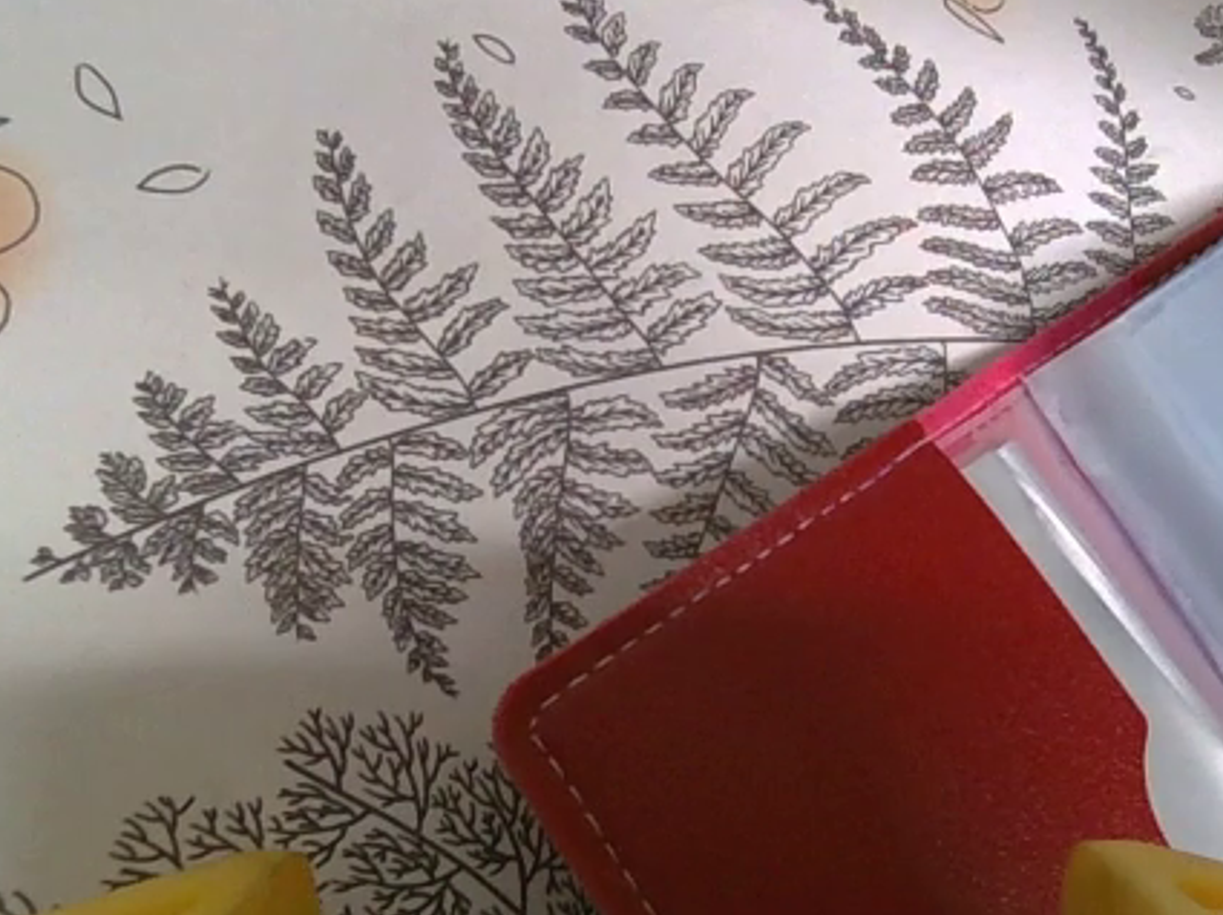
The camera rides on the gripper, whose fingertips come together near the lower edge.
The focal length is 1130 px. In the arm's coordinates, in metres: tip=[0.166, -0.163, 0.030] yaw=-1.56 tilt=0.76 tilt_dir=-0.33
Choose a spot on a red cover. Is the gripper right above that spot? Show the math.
Red cover: pixel (896, 804)
Spot straight below the gripper: (668, 887)
Offset right in the picture: about 0.023 m
Offset up in the picture: about 0.007 m
Picture right, in the arm's axes = (cos(yaw), sin(yaw)) = (cos(-1.56), sin(-1.56)) = (0.011, -1.000)
Picture up, in the arm's axes = (-sin(yaw), cos(yaw)) = (1.000, 0.011)
Move = offset right * picture right + offset up * picture up = 0.023 * (0.011, -1.000) + 0.007 * (1.000, 0.011) = (0.007, -0.023) m
Goal = tip + move = (0.166, -0.163) + (0.007, -0.023) = (0.173, -0.186) m
Distance to move = sqrt(0.007^2 + (-0.023)^2) = 0.024 m
Lined up (within 0.02 m)? 0.024 >= 0.02, so no
